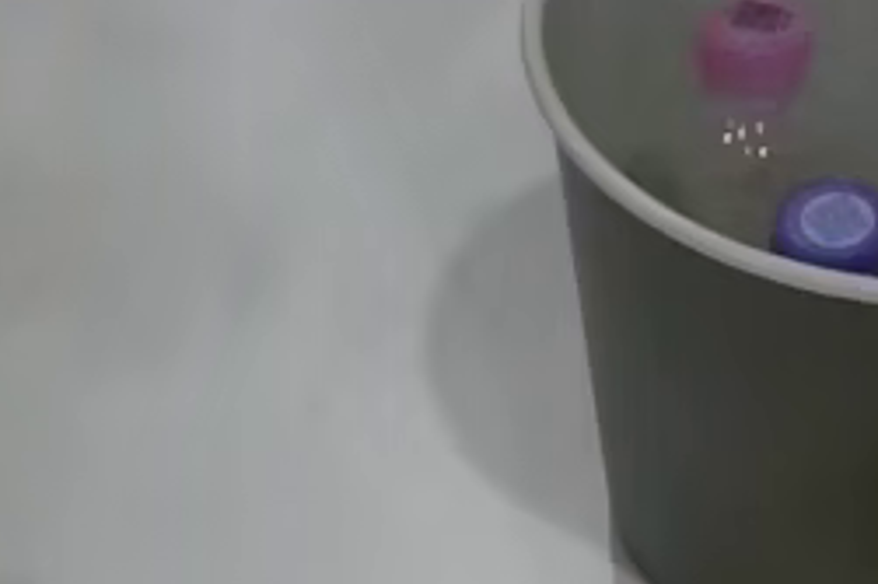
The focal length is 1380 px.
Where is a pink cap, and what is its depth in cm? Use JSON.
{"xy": [753, 43], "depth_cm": 44.3}
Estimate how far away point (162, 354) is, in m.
0.624
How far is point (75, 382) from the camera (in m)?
0.618
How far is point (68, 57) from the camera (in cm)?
75.2
